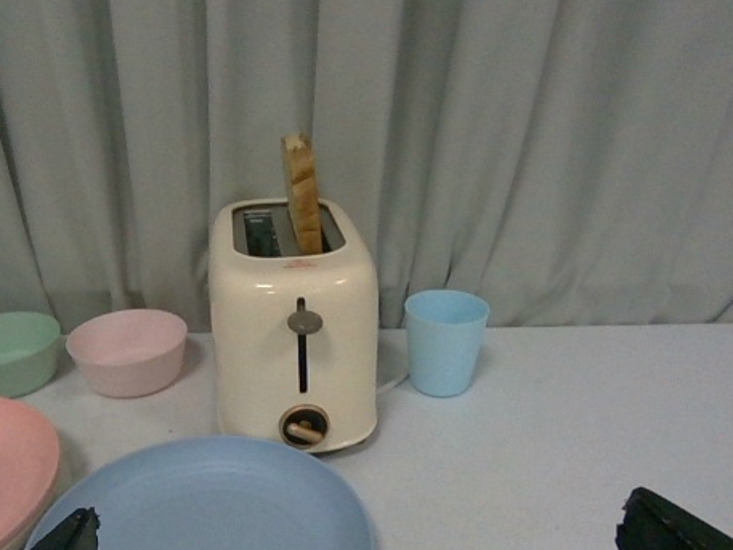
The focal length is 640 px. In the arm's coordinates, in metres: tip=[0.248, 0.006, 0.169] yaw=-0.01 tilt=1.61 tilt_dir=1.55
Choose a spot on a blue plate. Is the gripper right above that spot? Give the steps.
Blue plate: pixel (236, 544)
Spot straight below the gripper: below the image
Gap right in the image ≈ -0.047 m
Gap up in the image ≈ 0.259 m
Image right, in the arm's axes = (cos(yaw), sin(yaw)) = (cos(-0.01), sin(-0.01)) = (1.000, -0.010)
Image up, in the arm's axes = (-sin(yaw), cos(yaw)) = (0.010, 1.000)
Move = gap right × image right + gap up × image up = -0.047 × (1.000, -0.010) + 0.259 × (0.010, 1.000) = (-0.044, 0.259) m
New position = tip + move = (0.248, 0.006) + (-0.044, 0.259) = (0.204, 0.265) m
Length of the move = √((-0.044)² + 0.259²) = 0.263 m
Lined up (within 0.02 m)? 0.263 ≥ 0.02, so no
